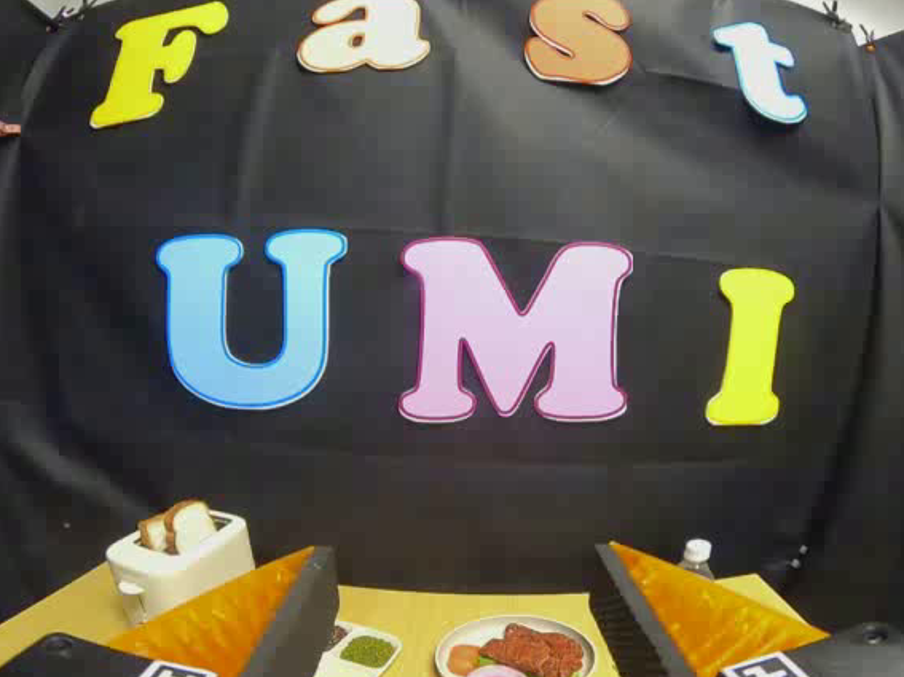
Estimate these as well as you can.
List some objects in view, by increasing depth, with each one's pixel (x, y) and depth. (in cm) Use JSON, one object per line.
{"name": "white toaster", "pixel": [149, 582], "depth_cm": 48.5}
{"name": "bread slice", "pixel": [192, 523], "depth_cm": 59.6}
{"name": "yellow letter F", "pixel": [165, 43], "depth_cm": 74.6}
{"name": "blue letter U", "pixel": [196, 268], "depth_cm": 76.4}
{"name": "purple letter M", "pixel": [466, 303], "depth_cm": 77.5}

